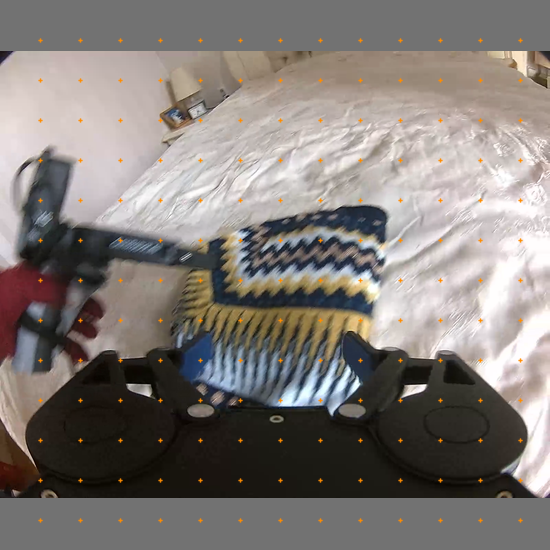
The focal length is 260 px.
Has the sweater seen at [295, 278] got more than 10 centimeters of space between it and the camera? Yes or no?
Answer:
Yes
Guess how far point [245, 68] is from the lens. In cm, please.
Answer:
I'd say 115.5 centimeters.
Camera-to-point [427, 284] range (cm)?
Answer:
That's 22.5 centimeters.
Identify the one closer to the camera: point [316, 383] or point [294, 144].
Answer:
Point [316, 383] is closer.
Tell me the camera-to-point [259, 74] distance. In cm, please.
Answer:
117.3 centimeters from the camera.
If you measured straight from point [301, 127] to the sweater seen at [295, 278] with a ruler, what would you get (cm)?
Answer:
approx 48.7 centimeters
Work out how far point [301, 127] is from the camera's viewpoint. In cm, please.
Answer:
54.6 centimeters from the camera.
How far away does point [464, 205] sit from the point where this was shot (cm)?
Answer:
That's 25.7 centimeters.
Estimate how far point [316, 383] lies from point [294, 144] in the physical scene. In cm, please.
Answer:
I'd say 48.4 centimeters.
